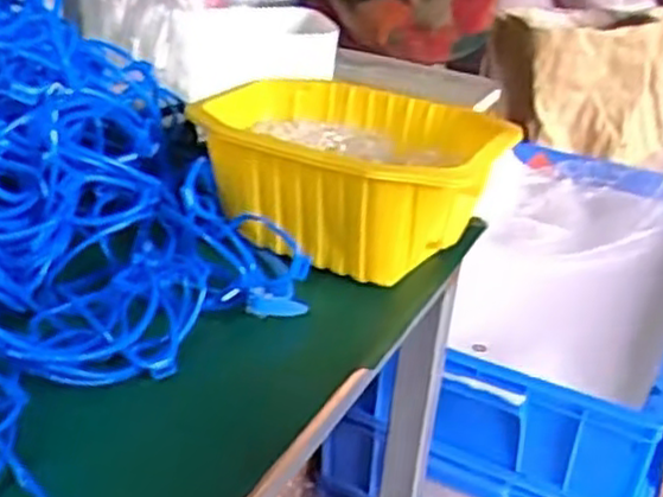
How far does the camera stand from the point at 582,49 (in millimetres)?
1707

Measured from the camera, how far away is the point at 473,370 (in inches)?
36.72

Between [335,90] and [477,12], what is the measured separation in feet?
3.028

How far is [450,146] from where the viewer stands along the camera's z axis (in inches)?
30.48

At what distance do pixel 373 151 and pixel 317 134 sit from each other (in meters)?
0.052

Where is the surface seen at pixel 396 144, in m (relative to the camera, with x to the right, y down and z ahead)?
(0.057, -0.091, 0.757)

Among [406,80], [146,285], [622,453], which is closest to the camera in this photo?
[146,285]

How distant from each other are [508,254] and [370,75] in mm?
492

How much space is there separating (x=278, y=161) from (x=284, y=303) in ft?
0.352

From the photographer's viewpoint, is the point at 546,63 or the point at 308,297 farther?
the point at 546,63

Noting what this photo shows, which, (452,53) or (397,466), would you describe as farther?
(452,53)

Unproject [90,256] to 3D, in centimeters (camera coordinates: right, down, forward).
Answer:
(-19.8, 0.7, 69.5)

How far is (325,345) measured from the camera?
0.668 metres

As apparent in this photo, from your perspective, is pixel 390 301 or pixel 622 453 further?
pixel 622 453

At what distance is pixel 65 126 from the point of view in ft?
2.209

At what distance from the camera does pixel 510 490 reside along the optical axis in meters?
0.981

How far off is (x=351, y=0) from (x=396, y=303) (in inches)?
38.32

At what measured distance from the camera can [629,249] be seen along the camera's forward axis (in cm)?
122.7

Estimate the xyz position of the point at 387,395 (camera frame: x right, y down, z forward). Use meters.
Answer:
(0.066, 0.174, 1.005)

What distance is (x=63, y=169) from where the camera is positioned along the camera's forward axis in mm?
662

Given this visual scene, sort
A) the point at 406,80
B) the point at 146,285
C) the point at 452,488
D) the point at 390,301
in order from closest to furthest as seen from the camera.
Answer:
1. the point at 146,285
2. the point at 390,301
3. the point at 452,488
4. the point at 406,80

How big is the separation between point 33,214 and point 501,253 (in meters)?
0.719

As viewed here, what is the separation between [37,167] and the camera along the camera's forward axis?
0.651 m
